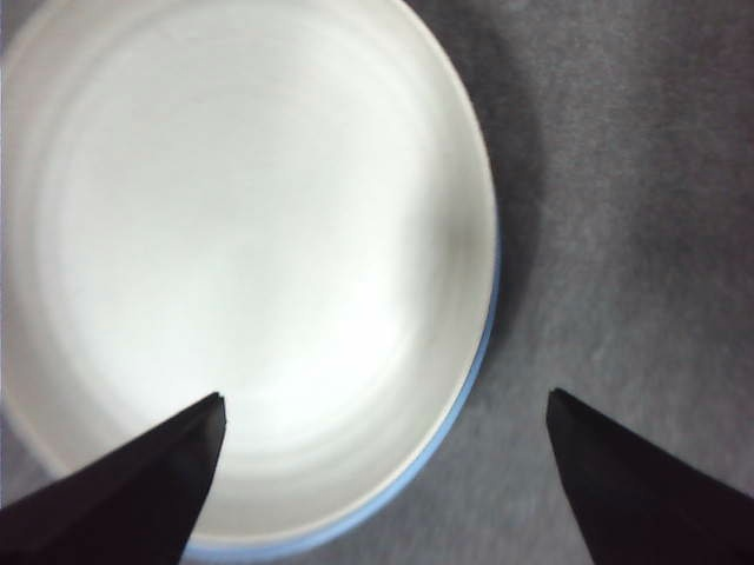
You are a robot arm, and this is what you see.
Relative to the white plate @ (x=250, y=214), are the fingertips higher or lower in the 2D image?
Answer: Lower.
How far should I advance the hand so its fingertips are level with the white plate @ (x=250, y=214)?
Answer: About 104 millimetres.
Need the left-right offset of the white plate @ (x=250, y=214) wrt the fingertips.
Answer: Left by 55 millimetres.
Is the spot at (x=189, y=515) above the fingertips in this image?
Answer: No.
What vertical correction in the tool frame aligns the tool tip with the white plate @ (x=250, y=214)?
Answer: Up by 20 millimetres.
